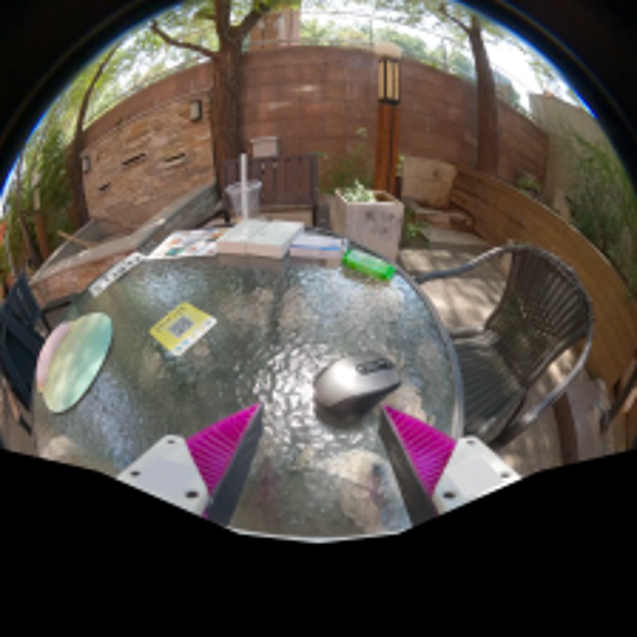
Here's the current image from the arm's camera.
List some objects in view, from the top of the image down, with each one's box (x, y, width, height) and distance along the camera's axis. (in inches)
- brown wooden chair: [225, 154, 93, 71]; 42.3 in
- clear plastic cup: [225, 179, 37, 40]; 20.2 in
- white planter box: [333, 191, 71, 71]; 63.5 in
- white book: [216, 219, 51, 34]; 18.7 in
- white book: [245, 222, 59, 37]; 18.2 in
- white book: [290, 233, 57, 26]; 18.3 in
- green plastic object: [341, 250, 54, 32]; 16.6 in
- yellow QR code card: [151, 304, 65, 51]; 12.8 in
- silver computer mouse: [316, 353, 85, 65]; 8.6 in

